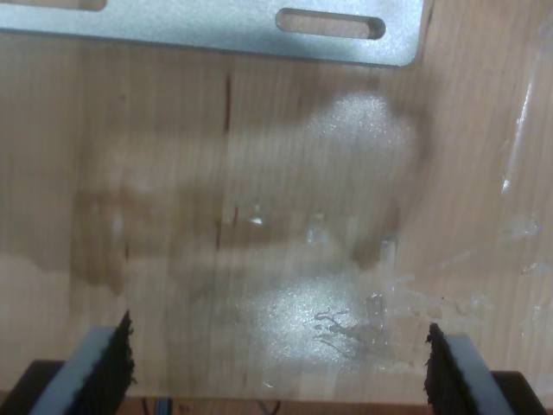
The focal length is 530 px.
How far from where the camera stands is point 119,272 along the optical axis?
165mm

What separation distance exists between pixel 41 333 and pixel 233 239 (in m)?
0.067

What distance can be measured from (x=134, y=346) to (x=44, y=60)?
3.57 inches

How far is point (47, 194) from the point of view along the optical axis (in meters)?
0.158

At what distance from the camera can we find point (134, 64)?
0.152m

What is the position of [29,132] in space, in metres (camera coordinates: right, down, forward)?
(-0.073, -0.021, 0.154)

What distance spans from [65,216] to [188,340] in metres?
0.055

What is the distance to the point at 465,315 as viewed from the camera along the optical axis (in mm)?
184

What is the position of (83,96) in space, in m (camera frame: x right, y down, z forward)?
(-0.058, -0.032, 0.153)

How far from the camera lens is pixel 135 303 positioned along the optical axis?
168mm

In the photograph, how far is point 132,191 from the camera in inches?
6.32

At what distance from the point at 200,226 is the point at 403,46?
82mm

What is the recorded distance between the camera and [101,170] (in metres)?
0.158

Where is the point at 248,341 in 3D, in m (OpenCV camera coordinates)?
(-0.011, 0.045, 0.176)

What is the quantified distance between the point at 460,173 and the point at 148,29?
10.5 cm

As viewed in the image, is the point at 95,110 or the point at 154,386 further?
the point at 154,386

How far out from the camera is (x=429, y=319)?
182mm

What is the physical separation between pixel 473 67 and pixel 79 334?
0.490 ft

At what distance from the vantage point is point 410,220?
0.173 metres
